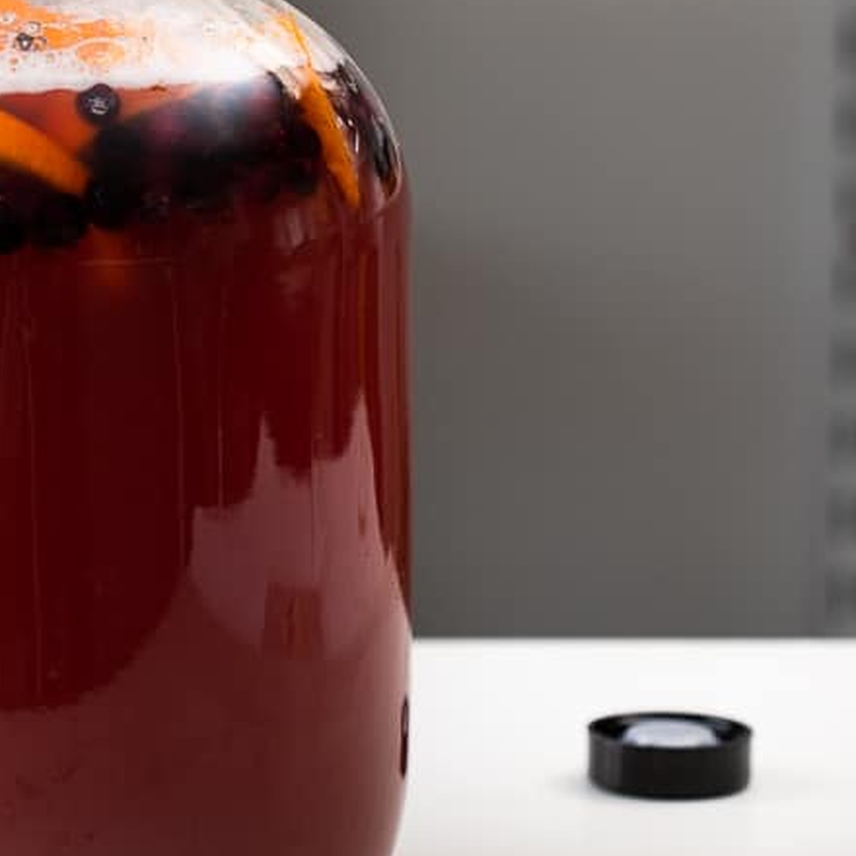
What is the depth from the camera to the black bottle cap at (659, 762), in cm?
140.6
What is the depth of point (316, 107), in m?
1.276
